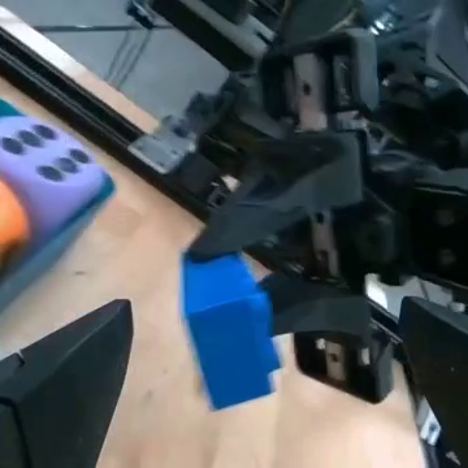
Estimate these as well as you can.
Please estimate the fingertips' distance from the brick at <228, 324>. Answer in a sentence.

The brick at <228, 324> is 1.6cm away.

